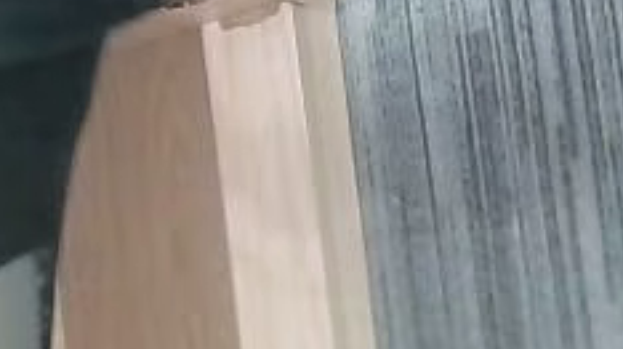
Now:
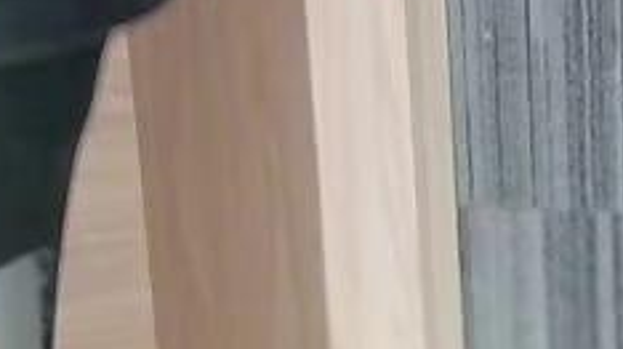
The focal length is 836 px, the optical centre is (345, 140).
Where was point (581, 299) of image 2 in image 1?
out of view
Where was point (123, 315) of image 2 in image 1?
out of view
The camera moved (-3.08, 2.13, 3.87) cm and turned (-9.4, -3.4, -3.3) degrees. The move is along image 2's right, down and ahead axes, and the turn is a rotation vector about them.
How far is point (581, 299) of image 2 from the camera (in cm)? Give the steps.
Same point in image 1: out of view, so can't triangulate
Depth by eye ≈ 69.4 cm
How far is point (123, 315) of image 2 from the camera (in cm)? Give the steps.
Same point in image 1: out of view, so can't triangulate
Depth by eye ≈ 82.5 cm
